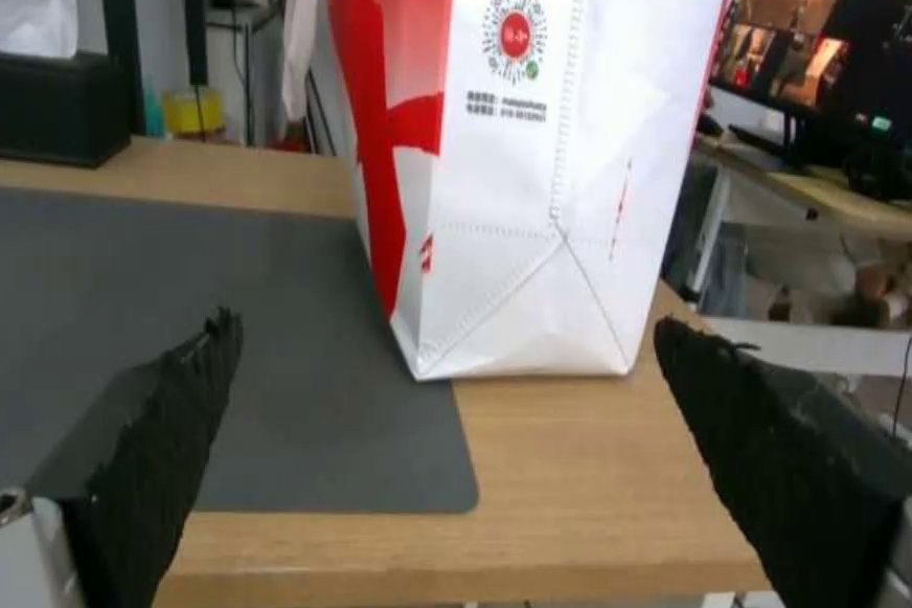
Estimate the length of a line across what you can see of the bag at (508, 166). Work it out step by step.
Actual size ≈ 26.5 cm
Edge pixels: (355, 166), (684, 166)
Size in the image = 684 - 355 = 329 px
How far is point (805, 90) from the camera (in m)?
1.186
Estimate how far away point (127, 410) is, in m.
0.085
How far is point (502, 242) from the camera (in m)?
0.384
